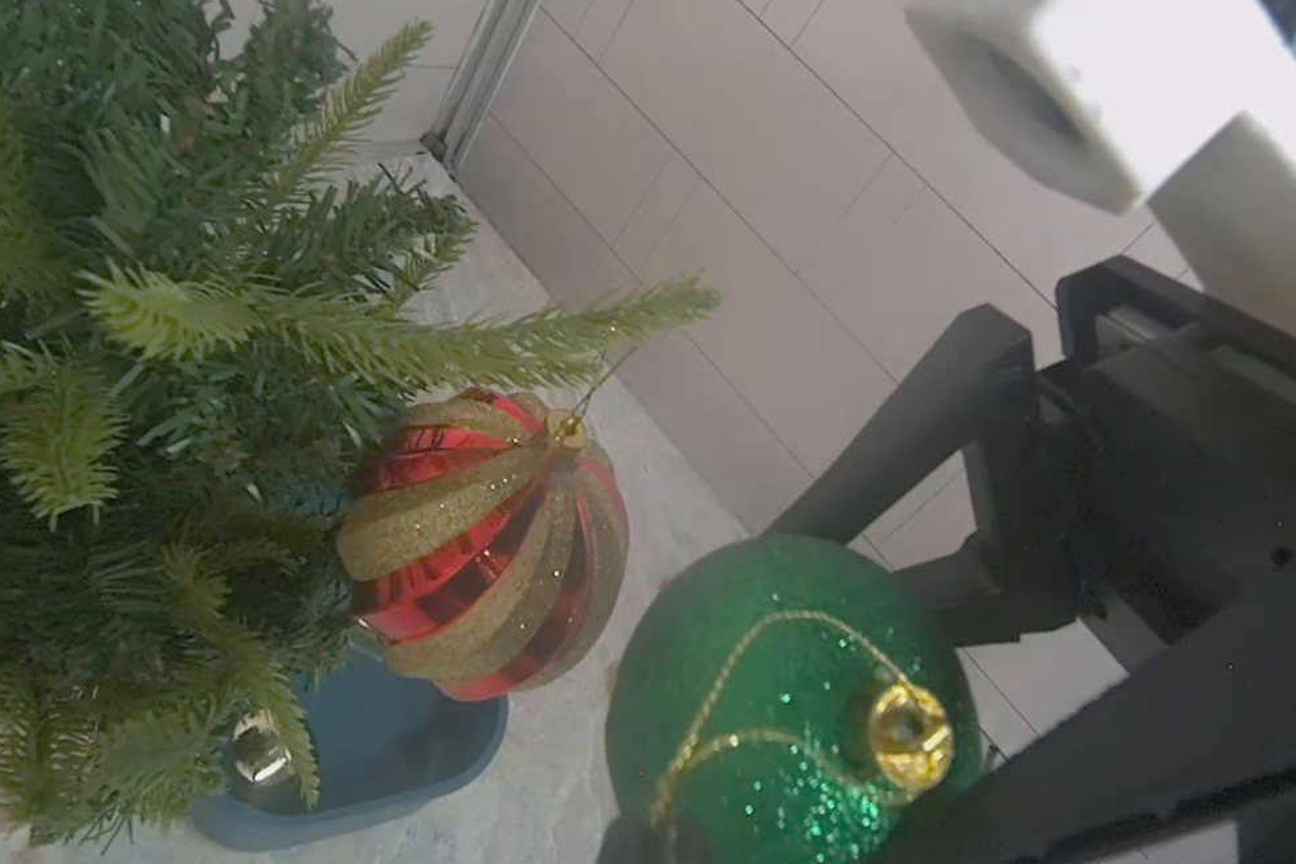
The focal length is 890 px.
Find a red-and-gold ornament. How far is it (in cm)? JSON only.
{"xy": [485, 533], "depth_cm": 20.3}
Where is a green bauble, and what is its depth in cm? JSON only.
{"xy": [785, 638], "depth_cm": 12.8}
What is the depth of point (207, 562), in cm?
24.0
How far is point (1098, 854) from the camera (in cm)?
11.0
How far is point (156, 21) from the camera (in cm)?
21.7
